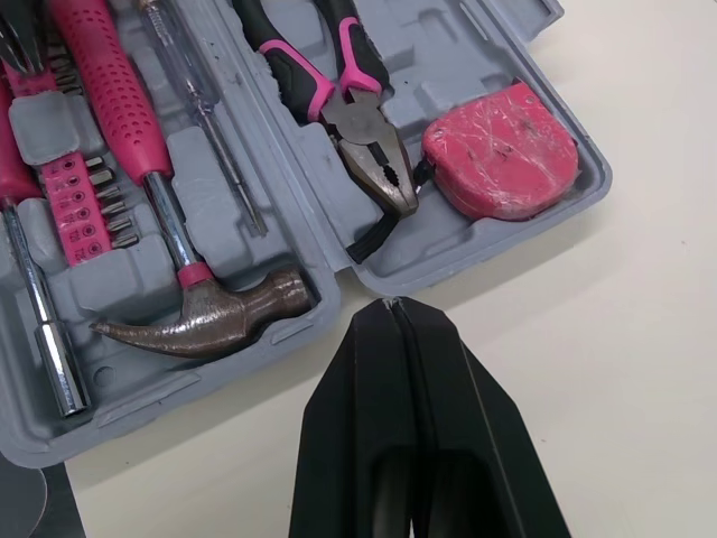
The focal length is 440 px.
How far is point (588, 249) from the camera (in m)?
0.19
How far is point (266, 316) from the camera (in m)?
0.16
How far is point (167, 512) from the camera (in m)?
0.15
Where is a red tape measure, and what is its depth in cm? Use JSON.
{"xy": [497, 133], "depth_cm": 17.9}
